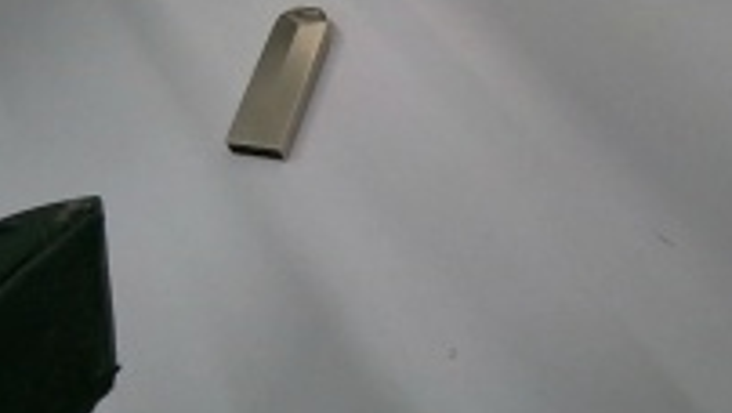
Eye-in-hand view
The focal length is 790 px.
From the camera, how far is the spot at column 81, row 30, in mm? 191
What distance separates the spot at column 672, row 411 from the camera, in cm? 12.4
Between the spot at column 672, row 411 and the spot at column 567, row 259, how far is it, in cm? 3.1
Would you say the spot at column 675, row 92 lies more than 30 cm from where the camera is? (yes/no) no
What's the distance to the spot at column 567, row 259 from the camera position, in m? 0.140
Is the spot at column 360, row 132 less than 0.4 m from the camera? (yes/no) yes
